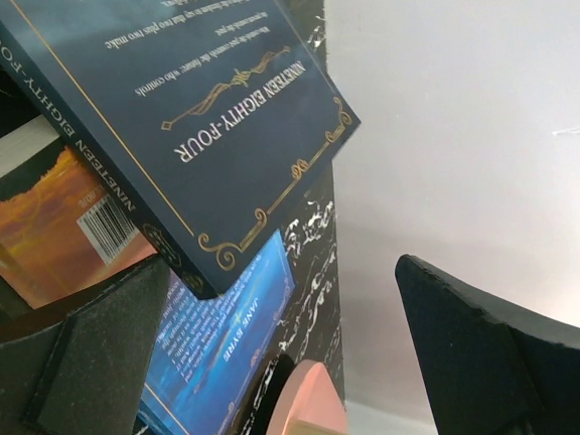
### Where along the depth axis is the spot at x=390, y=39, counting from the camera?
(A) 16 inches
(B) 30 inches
A

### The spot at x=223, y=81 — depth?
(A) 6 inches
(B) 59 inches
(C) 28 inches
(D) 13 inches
A

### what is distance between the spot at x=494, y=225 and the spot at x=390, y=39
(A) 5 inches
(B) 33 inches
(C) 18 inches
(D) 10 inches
D

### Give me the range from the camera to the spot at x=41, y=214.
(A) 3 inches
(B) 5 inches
B

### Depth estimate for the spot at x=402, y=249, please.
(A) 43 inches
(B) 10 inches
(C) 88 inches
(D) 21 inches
D

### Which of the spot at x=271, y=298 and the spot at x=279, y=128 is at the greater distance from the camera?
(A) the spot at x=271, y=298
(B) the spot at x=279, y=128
A

